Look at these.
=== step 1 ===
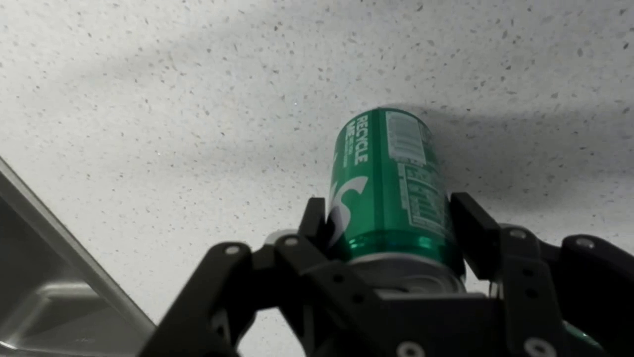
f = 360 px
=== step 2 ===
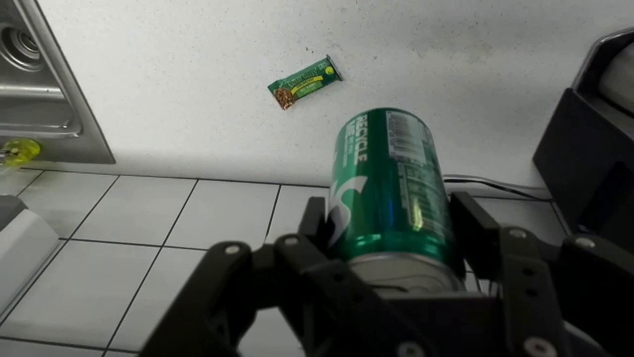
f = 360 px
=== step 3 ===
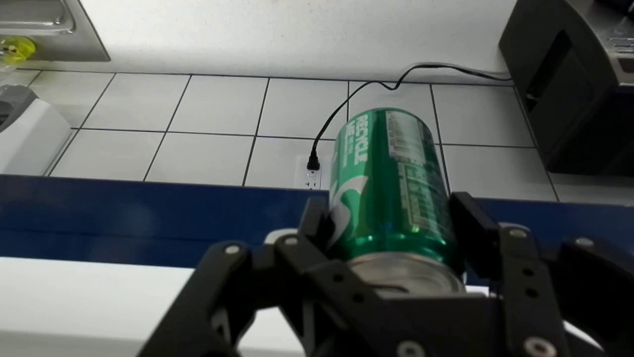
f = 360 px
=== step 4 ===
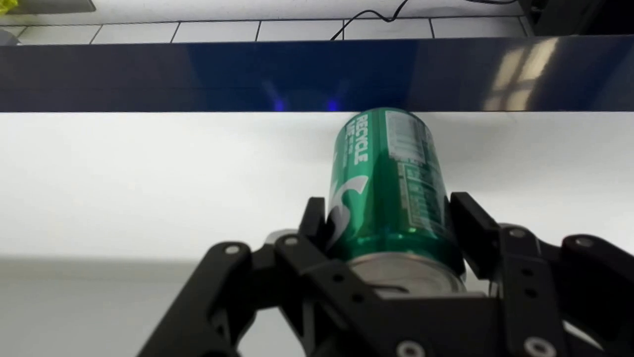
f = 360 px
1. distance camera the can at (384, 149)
Around 6.5 inches.
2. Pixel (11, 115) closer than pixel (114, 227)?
Yes.
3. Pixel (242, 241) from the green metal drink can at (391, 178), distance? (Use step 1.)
approx 7.1 inches
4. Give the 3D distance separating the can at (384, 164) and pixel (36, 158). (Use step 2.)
About 41.0 inches, straight-line.
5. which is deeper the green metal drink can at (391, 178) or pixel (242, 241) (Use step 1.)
That's pixel (242, 241).
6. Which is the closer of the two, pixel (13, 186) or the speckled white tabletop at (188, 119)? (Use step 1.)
The speckled white tabletop at (188, 119) is closest.
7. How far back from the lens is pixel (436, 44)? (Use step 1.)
It's about 7.0 inches away.
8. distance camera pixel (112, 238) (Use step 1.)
About 13.2 inches from the camera.
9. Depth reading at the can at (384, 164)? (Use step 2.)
6.4 inches from the camera.
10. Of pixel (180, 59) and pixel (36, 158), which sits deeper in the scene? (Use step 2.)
pixel (36, 158)
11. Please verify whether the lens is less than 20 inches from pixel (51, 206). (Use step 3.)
Yes.
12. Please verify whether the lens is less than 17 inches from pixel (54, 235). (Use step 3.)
Yes.
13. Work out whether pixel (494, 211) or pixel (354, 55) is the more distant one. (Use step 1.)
pixel (494, 211)
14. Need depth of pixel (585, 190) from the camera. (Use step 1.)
It's 8.2 inches away.
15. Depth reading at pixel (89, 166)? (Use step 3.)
Somewhere near 29.2 inches.
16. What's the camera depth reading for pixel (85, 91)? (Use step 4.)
The depth is 9.5 inches.
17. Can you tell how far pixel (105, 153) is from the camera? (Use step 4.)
Somewhere near 10.5 inches.
